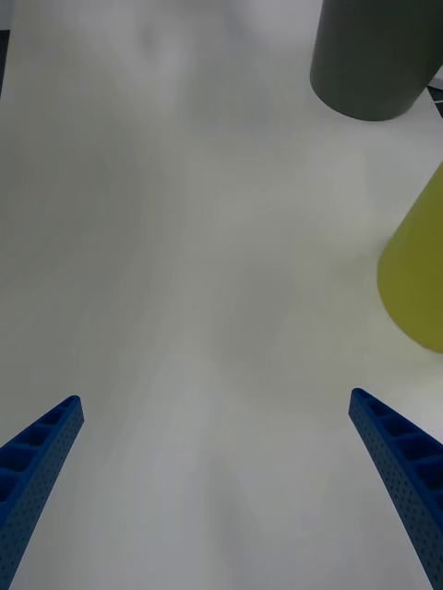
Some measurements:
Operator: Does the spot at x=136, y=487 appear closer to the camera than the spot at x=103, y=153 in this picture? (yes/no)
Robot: Yes.
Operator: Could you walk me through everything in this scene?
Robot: A pale, slightly glossy surface fills most of the view, with soft shadows and reflections across it. A dark gray, rounded object stands at the top right, and a yellow-green one is partly cut off at the right edge. Two blue gripper fingers with ribbed insides reach in from the lower left and lower right corners.
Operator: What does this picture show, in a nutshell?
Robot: It shows a blue two-fingered gripper over a mostly empty pale surface, with a dark gray object and a yellow-green object off to the right.
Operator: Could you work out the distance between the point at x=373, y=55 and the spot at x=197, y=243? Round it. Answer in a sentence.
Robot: As the crow flies, the point at x=373, y=55 to the spot at x=197, y=243 is 30 cm.
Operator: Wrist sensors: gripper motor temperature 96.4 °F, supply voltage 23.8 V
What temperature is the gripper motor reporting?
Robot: The gripper motor is reporting 96.4 °F.
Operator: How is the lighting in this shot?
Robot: Fairly dim, with soft reflections
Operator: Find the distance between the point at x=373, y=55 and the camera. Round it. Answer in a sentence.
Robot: The range from the camera to the point at x=373, y=55 is 42 cm.
